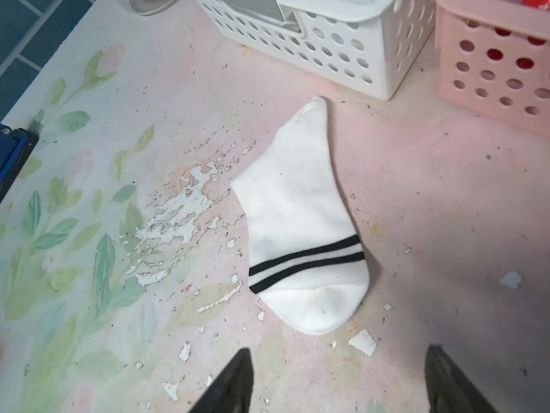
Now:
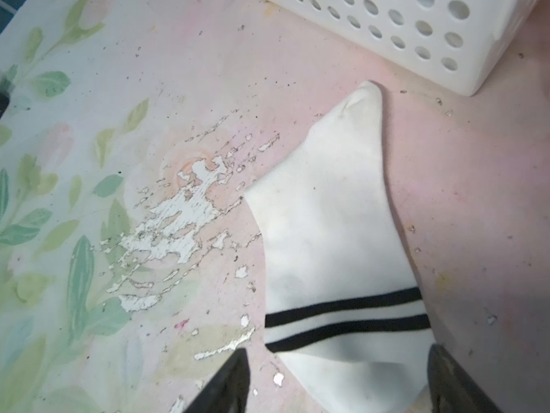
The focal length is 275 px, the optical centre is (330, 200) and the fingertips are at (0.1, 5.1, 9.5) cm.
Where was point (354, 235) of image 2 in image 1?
[311, 204]
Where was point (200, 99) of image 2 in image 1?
[195, 121]
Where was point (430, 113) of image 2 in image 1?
[362, 115]
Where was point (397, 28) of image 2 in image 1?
[330, 58]
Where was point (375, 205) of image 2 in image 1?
[325, 181]
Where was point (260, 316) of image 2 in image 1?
[246, 271]
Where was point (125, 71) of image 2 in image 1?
[135, 106]
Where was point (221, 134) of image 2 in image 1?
[212, 145]
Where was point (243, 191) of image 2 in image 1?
[230, 183]
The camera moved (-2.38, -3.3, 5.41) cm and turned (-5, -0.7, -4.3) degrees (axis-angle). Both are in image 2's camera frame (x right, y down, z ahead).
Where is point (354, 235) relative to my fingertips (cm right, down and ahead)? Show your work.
Same point in image 1: (311, 204)
Lens distortion: small
Corrected for the turn = (311, 204) rotated by (5, 0.7, 4.3) degrees = (315, 179)
Disparity in y = 179 - 235 = -56 px
Pixels from centre = 179 - 200 = -21 px
Depth = (focal length * move down - pixels from centre * move ahead) / disparity = (275 * (-3.3) - (-21) * 5.41) / (-56) = (-907.5 - (-113.61)) / (-56) = -793.89 / (-56) = 14.2 cm
Right of the camera = (x - centre x) * depth / focal length = (354 - 330) * 14.2 / 275 = 1.2 cm
Down from the camera = (y - centre y) * depth / focal length = (235 - 200) * 14.2 / 275 = 1.8 cm
From the fingertips = (right, down, depth) - fingertips = (1.2, 1.8, 14.2) - (0.1, 5.1, 9.5) = (1.1, -3.3, 4.7) cm
Would the fingertips close on that exact spot? no
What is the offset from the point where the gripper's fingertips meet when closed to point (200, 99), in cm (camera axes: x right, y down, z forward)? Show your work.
Same point in image 1: (195, 121)
Lens distortion: small
Corrected for the turn = (195, 121) rotated by (5, 0.7, 4.3) degrees = (202, 85)
Disparity in y = 85 - 99 = -14 px
Pixels from centre = 85 - 200 = -115 px
Depth = (focal length * move down - pixels from centre * move ahead) / disparity = (275 * (-3.3) - (-115) * 5.41) / (-14) = (-907.5 - (-622.15)) / (-14) = -285.35 / (-14) = 20.4 cm
Right of the camera ≈ -9.6 cm
Down from the camera ≈ -7.0 cm
From the fingertips = (right, down, depth) - fingertips = (-9.6, -7.0, 20.4) - (0.1, 5.1, 9.5) = (-9.7, -12.1, 10.9) cm
Would the fingertips close on that exact spot? no
